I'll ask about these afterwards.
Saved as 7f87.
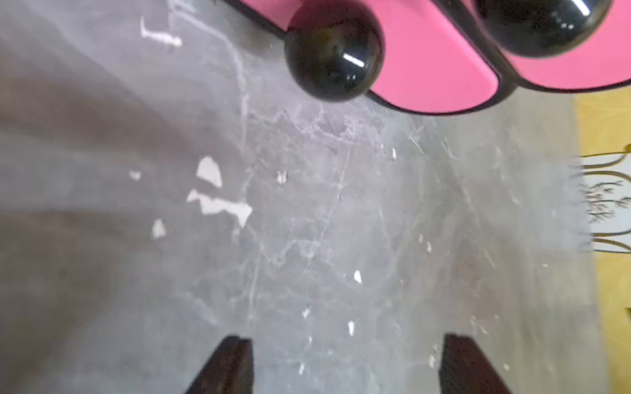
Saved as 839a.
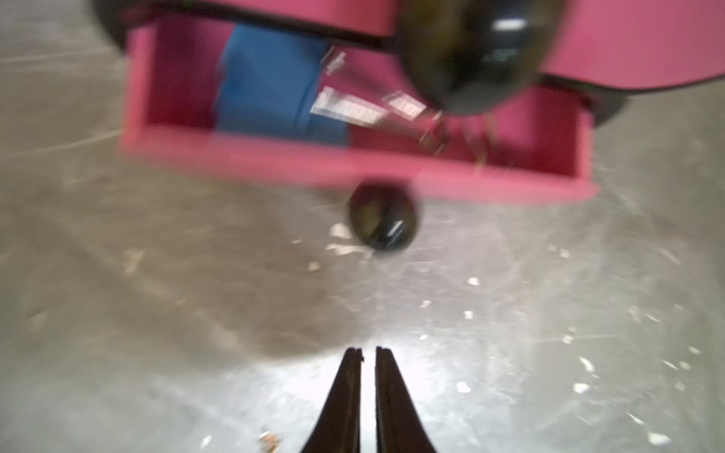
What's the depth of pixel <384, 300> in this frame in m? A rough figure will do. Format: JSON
{"estimate_m": 0.14}

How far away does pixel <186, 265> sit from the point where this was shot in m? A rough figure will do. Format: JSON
{"estimate_m": 0.12}

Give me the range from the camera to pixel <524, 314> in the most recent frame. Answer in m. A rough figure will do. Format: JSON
{"estimate_m": 0.15}

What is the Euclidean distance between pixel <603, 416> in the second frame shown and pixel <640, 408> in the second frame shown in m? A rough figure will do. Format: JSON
{"estimate_m": 0.03}

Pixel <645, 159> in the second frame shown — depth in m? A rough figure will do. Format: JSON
{"estimate_m": 0.17}

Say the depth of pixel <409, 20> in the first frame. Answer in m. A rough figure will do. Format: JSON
{"estimate_m": 0.13}

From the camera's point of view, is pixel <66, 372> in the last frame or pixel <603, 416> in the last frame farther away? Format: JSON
{"estimate": "pixel <603, 416> in the last frame"}

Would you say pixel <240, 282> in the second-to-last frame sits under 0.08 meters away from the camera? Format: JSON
{"estimate": false}

